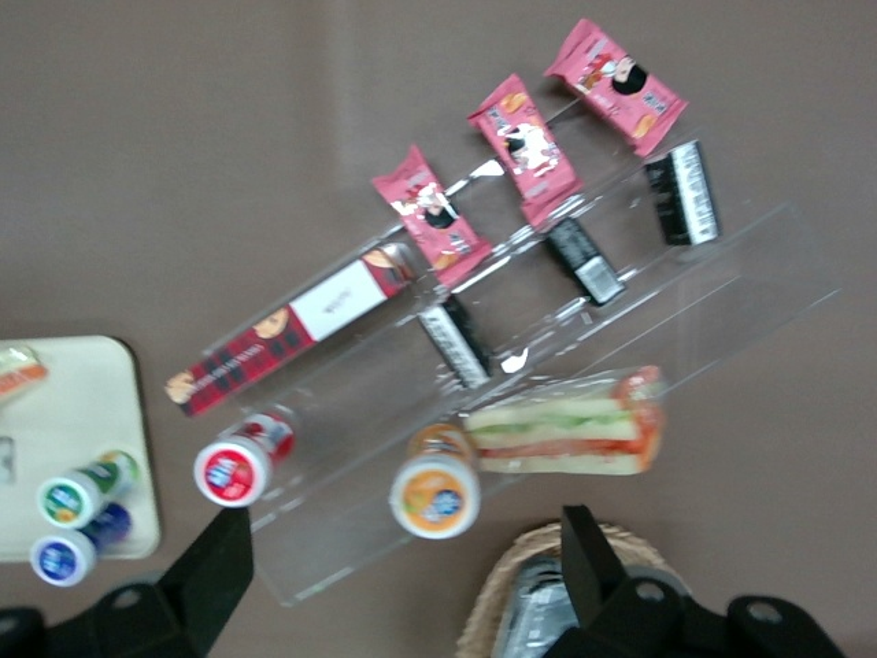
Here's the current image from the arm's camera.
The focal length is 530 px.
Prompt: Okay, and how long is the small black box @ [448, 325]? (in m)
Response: 0.074

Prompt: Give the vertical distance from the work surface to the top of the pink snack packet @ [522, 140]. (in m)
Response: 0.067

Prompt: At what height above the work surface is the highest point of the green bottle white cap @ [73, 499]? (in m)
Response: 0.087

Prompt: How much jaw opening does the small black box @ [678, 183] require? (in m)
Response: 0.043

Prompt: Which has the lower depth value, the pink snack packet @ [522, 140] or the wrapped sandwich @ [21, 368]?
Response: pink snack packet

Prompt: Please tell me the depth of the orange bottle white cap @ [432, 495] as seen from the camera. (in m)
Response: 0.346

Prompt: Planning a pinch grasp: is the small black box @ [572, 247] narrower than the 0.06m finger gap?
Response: yes

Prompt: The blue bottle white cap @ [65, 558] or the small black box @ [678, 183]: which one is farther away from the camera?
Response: blue bottle white cap

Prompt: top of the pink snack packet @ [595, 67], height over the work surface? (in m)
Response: 0.067

